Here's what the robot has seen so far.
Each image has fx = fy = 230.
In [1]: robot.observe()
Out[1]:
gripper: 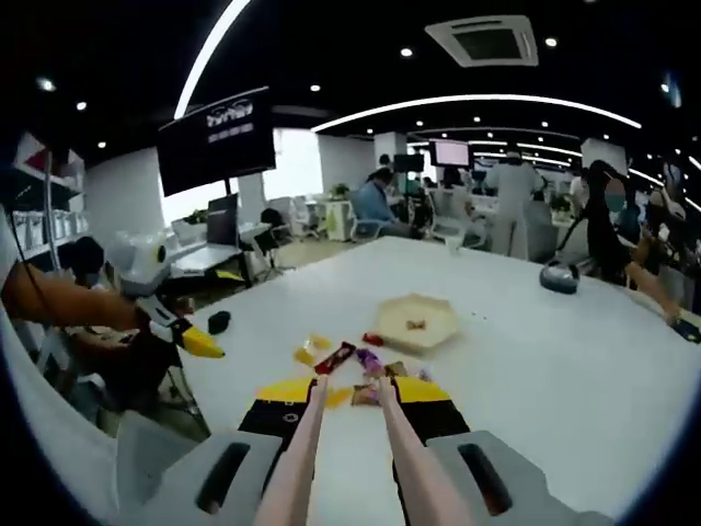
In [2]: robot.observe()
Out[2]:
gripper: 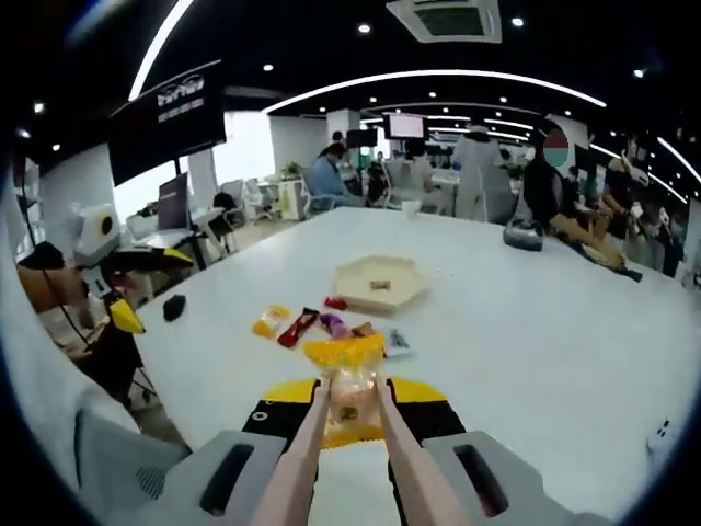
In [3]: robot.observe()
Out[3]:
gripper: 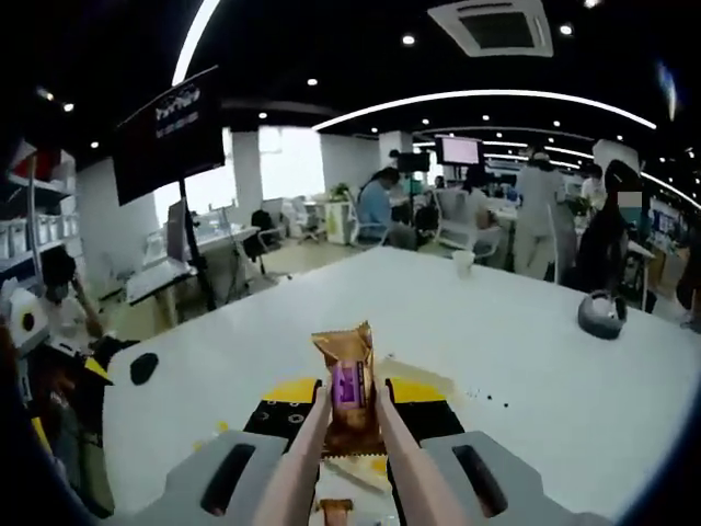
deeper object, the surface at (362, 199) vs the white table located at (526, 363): The surface at (362, 199).
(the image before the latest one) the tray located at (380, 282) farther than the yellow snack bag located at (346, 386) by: 41cm.
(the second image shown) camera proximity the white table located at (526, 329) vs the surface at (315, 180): The white table located at (526, 329).
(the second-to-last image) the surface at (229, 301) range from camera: 50cm.
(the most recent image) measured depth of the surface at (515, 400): 26cm.
